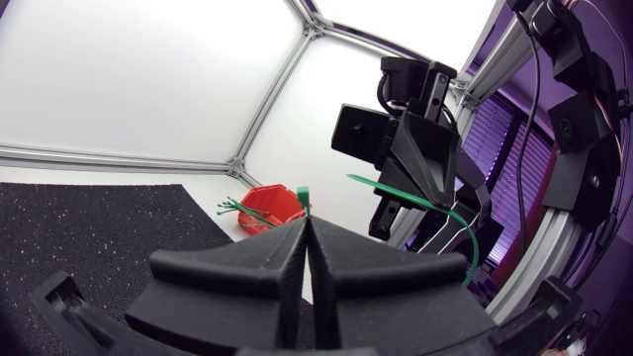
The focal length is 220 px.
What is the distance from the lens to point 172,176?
65.7 centimetres

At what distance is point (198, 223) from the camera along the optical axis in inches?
20.00

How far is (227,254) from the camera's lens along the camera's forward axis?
0.048 m

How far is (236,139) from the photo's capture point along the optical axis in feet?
3.117

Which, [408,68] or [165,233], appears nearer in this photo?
[408,68]

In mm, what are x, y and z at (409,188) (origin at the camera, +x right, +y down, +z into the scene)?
(60, 16, 121)

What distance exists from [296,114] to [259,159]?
0.842 feet

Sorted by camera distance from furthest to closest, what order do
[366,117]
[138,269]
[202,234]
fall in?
[202,234] > [138,269] > [366,117]

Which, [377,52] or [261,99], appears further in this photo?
[261,99]

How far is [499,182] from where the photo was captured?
1.801m

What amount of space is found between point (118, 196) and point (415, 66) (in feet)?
2.019

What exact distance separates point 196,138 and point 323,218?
572 millimetres

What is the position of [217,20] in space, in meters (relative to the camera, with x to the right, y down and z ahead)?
(-0.272, -0.426, 0.543)

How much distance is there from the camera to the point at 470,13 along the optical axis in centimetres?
34.1

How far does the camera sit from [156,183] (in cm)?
56.3

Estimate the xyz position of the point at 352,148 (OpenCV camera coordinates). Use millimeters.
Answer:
(42, -11, 202)

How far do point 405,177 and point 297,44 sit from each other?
946 mm

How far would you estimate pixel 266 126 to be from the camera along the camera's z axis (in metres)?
0.973

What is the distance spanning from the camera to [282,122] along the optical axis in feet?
3.107

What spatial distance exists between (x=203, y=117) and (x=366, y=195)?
657 mm

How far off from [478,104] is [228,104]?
92.1cm

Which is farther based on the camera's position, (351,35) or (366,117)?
(351,35)

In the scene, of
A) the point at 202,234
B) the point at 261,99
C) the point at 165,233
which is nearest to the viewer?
the point at 165,233
